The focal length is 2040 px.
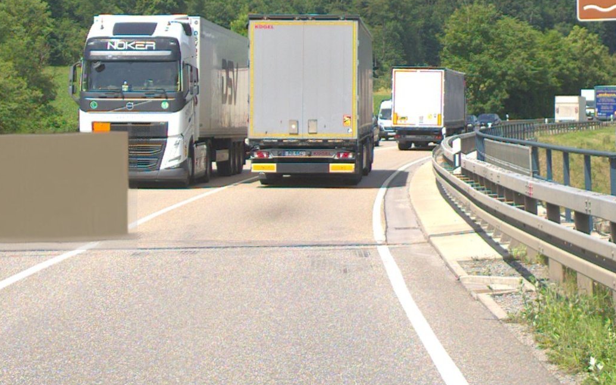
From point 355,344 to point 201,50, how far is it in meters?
33.5

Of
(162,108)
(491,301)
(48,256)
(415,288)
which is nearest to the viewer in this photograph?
(491,301)

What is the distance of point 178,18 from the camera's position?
48108 mm

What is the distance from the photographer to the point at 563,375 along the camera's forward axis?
12.4m

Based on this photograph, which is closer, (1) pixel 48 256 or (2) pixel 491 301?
(2) pixel 491 301

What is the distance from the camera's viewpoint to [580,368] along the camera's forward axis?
12.7 metres

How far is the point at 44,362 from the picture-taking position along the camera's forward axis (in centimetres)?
1286

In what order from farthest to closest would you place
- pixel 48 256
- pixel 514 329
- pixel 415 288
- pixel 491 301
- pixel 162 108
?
pixel 162 108, pixel 48 256, pixel 415 288, pixel 491 301, pixel 514 329

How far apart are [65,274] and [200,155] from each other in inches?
1068

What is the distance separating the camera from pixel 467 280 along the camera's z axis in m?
19.7

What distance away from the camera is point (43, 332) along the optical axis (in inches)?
575

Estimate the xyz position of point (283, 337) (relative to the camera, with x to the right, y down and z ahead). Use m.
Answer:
(-0.17, 1.00, 14.24)

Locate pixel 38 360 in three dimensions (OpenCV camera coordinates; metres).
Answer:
(-1.68, 1.04, 12.72)

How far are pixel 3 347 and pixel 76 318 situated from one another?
85.4 inches

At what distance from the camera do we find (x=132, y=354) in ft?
43.2

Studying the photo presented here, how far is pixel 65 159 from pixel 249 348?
3773cm

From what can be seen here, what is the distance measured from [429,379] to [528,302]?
17.0 ft

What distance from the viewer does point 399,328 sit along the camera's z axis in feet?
49.0

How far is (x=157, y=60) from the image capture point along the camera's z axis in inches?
1897

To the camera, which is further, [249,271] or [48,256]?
[48,256]

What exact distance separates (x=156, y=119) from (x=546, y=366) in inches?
1354

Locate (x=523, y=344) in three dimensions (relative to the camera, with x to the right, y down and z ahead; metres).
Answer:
(1.47, 1.03, 13.95)

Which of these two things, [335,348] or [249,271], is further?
[249,271]
